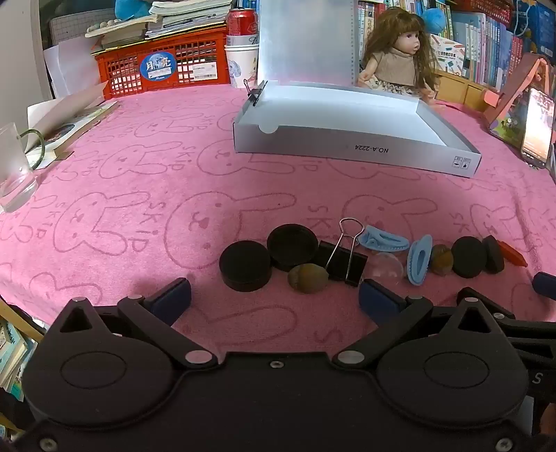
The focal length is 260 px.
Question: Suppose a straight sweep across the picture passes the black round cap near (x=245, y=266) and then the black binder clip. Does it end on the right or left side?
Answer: Right.

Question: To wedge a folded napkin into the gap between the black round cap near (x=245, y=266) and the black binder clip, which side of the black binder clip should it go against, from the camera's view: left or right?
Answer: Left.

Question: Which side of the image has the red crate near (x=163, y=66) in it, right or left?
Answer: Left.

